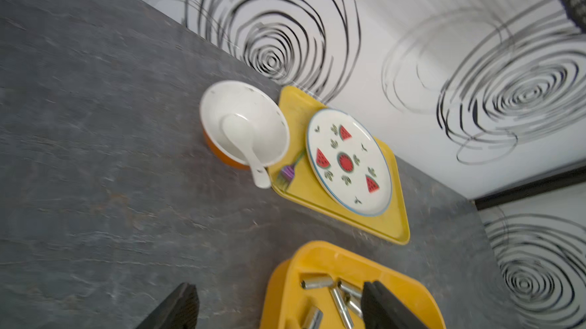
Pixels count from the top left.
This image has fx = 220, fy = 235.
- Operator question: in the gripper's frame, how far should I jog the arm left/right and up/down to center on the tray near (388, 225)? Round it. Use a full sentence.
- In the tool frame, pointing the fingers straight at the tray near (388, 225) calls for a shift of 20 centimetres to the right and 19 centimetres down.
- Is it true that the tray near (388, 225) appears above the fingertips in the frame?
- Yes.
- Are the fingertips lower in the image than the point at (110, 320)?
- No.
